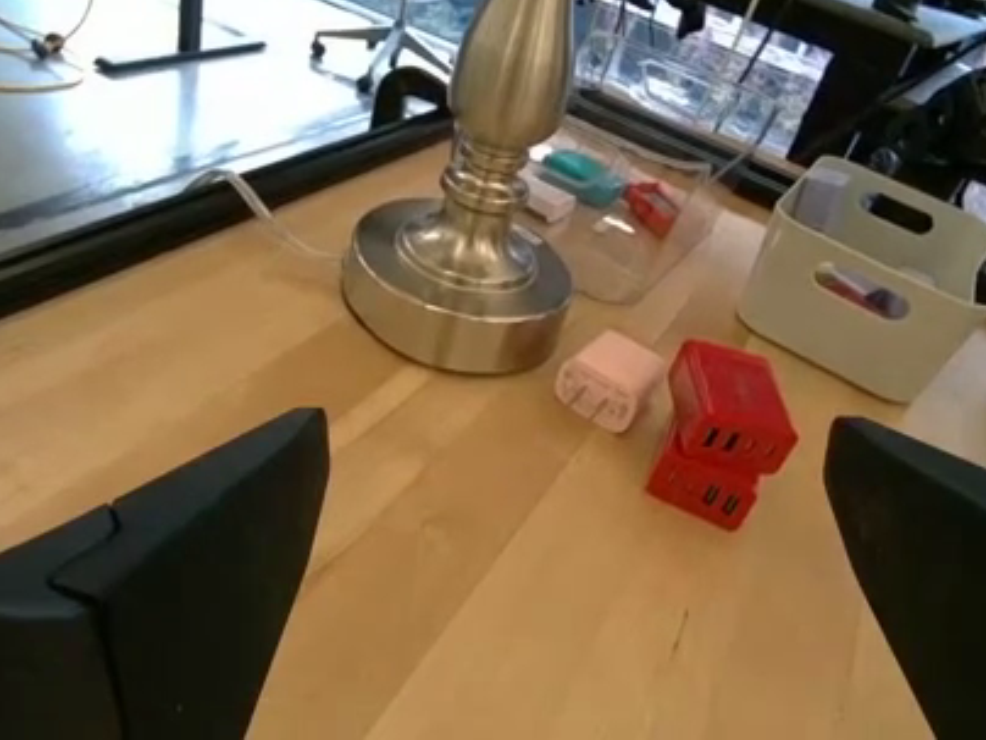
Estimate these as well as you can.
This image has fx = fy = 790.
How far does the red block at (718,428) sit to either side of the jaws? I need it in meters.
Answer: Right by 0.084 meters
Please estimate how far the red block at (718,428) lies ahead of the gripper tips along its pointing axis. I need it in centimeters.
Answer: About 20.9 centimeters
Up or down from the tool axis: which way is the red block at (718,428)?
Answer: Down
